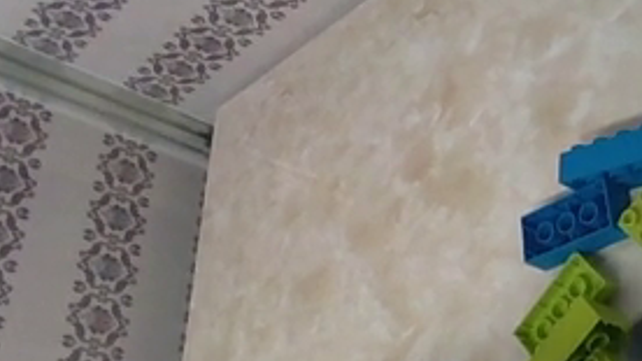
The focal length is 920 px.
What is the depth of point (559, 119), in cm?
59.6
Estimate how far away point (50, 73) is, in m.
1.017
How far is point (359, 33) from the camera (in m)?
0.850
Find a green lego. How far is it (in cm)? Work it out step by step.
Pixel: (582, 282)
Endpoints: (523, 344), (596, 271)
Apparent span = sqrt((596 - 523)^2 + (344 - 271)^2) = 103 px
True span: about 6.2 cm
Depth = focal length * true span / apparent span = 920 * 6.2 / 103 = 55.4 cm
